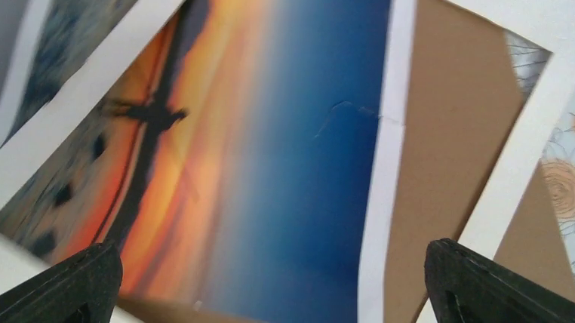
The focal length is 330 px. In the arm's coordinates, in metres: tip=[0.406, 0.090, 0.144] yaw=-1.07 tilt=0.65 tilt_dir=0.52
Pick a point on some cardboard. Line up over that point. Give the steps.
Cardboard: pixel (464, 96)
Spot straight below the gripper: (275, 232)
Offset right in the image ≈ 0.140 m
Offset up in the image ≈ 0.095 m
Image right, in the arm's axes = (cos(yaw), sin(yaw)) = (cos(-1.07), sin(-1.07)) = (0.480, -0.877)
Image up, in the arm's axes = (-sin(yaw), cos(yaw)) = (0.877, 0.480)
Move = offset right · image right + offset up · image up = 0.140 · (0.480, -0.877) + 0.095 · (0.877, 0.480) = (0.151, -0.077) m
Target = tip + move = (0.406, 0.090) + (0.151, -0.077) = (0.557, 0.013) m
Distance to move = √(0.151² + (-0.077)²) = 0.169 m
Lined up already (within 0.02 m)? 0.169 ≥ 0.02, so no
